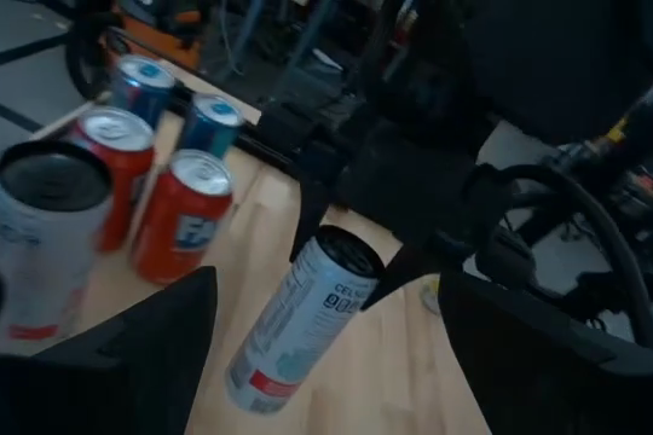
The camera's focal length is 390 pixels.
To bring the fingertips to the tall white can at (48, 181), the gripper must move 14.2 cm left, 0.6 cm up and 10.0 cm forward.
